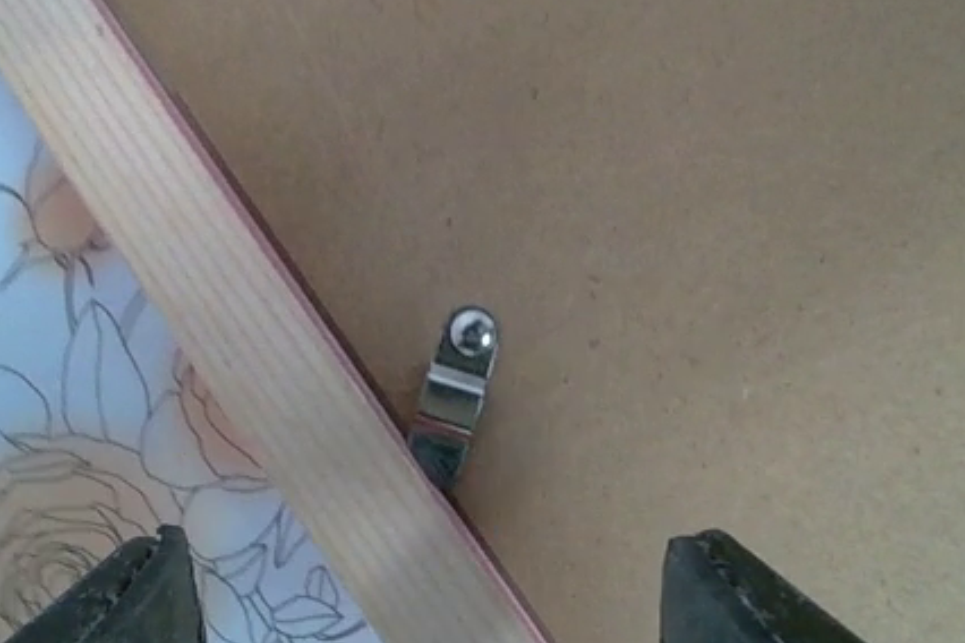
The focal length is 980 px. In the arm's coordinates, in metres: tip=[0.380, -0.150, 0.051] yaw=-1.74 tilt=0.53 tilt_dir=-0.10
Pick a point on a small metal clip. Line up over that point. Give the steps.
Small metal clip: pixel (465, 347)
Spot straight below the gripper: (433, 539)
Gap right in the image ≈ 0.004 m
Gap up in the image ≈ 0.023 m
Image right, in the arm's axes = (cos(yaw), sin(yaw)) = (cos(-1.74), sin(-1.74)) = (-0.168, -0.986)
Image up, in the arm's axes = (-sin(yaw), cos(yaw)) = (0.986, -0.168)
Move = gap right * image right + gap up * image up = 0.004 * (-0.168, -0.986) + 0.023 * (0.986, -0.168) = (0.022, -0.008) m
New position = tip + move = (0.380, -0.150) + (0.022, -0.008) = (0.402, -0.158) m
Distance to move = sqrt(0.022^2 + (-0.008)^2) = 0.023 m
Already lined up (within 0.02 m)? 0.023 >= 0.02, so no
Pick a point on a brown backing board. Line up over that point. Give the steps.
Brown backing board: pixel (766, 32)
Spot straight below the gripper: (433, 539)
Gap right in the image ≈ 0.047 m
Gap up in the image ≈ 0.066 m
Image right, in the arm's axes = (cos(yaw), sin(yaw)) = (cos(-1.74), sin(-1.74)) = (-0.168, -0.986)
Image up, in the arm's axes = (-sin(yaw), cos(yaw)) = (0.986, -0.168)
Move = gap right * image right + gap up * image up = 0.047 * (-0.168, -0.986) + 0.066 * (0.986, -0.168) = (0.057, -0.057) m
New position = tip + move = (0.380, -0.150) + (0.057, -0.057) = (0.437, -0.207) m
Distance to move = sqrt(0.057^2 + (-0.057)^2) = 0.081 m
Already lined up (within 0.02 m)? 0.081 >= 0.02, so no
